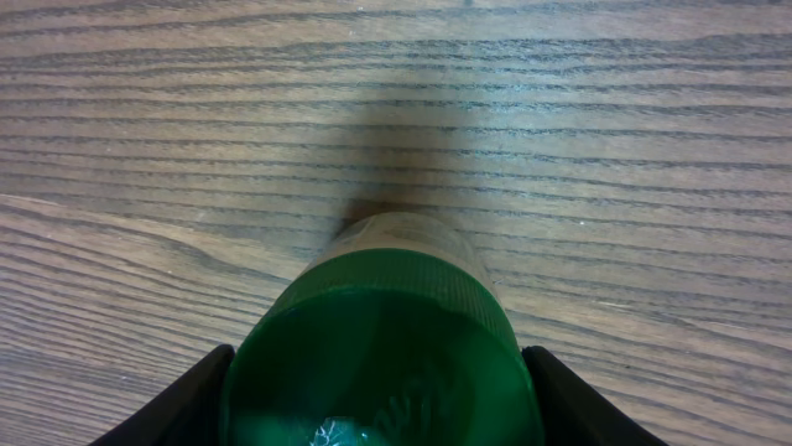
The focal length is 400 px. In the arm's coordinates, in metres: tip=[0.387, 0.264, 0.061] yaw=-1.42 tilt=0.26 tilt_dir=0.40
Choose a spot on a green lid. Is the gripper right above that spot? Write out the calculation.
Green lid: pixel (378, 363)
Spot straight below the gripper: (391, 368)
Error right in the picture ≈ -0.001 m
Error up in the picture ≈ 0.013 m
Picture right, in the arm's axes = (cos(yaw), sin(yaw)) = (cos(-1.42), sin(-1.42)) = (0.150, -0.989)
Picture up, in the arm's axes = (-sin(yaw), cos(yaw)) = (0.989, 0.150)
Move = error right · picture right + error up · picture up = -0.001 · (0.150, -0.989) + 0.013 · (0.989, 0.150) = (0.013, 0.003) m
Goal = tip + move = (0.387, 0.264) + (0.013, 0.003) = (0.400, 0.267) m
Length of the move = √(0.013² + 0.003²) = 0.013 m
Lined up (within 0.02 m)? 0.013 < 0.02, so yes
